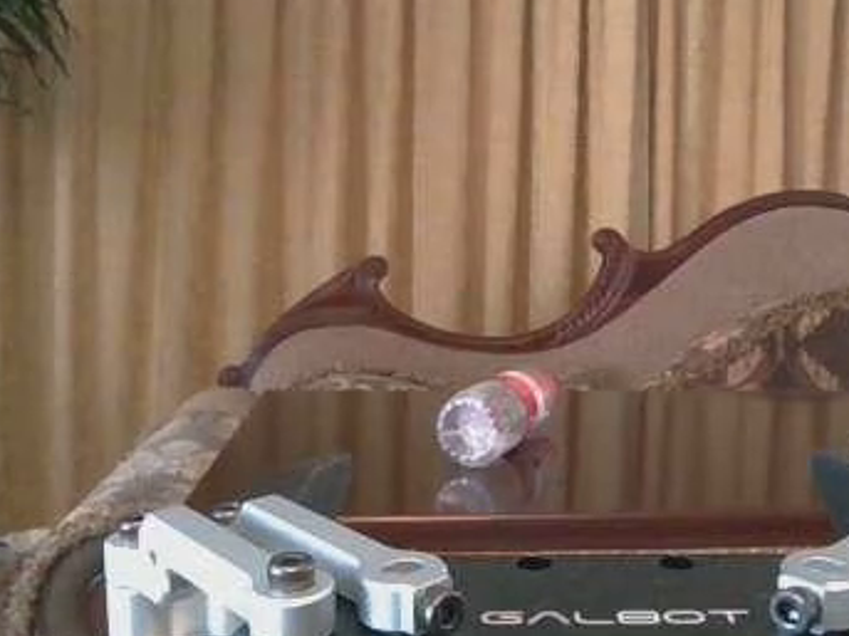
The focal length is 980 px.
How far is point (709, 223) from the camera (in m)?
2.374
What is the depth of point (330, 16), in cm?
277.0
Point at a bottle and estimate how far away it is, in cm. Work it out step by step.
Position in the image: (498, 412)
Endpoints: (483, 383), (515, 447)
Size in the image = √((515 − 483)² + (447 − 383)²) = 72 px
True size ≈ 6.2 cm
Depth = focal length × true size ÷ size in the image = 980 × 6.2 ÷ 72 = 84.4 cm
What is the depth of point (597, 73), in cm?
285.6
